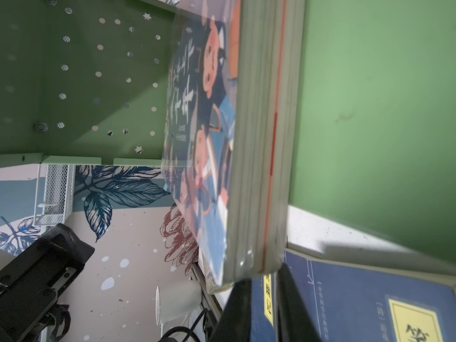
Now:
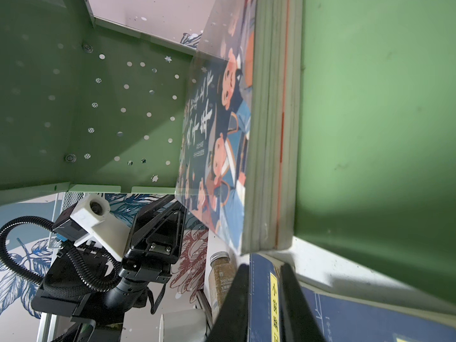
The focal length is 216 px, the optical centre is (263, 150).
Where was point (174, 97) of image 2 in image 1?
[156, 60]
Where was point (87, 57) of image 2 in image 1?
[50, 9]
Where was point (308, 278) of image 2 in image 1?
[300, 246]
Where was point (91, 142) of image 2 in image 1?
[63, 110]
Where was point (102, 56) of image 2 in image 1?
[68, 11]
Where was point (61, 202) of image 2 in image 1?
[45, 179]
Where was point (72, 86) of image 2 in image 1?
[36, 45]
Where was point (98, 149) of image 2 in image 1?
[72, 118]
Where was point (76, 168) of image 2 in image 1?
[48, 138]
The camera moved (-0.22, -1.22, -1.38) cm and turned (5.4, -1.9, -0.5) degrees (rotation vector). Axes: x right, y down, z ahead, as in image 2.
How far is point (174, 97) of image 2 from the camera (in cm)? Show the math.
In image 1: (156, 60)
Lens distortion: small, but non-square pixels can throw off triangulation
Estimated depth ≈ 31.1 cm
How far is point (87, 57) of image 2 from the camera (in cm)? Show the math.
In image 1: (50, 9)
Lens distortion: small, but non-square pixels can throw off triangulation
Estimated depth ≈ 26.7 cm
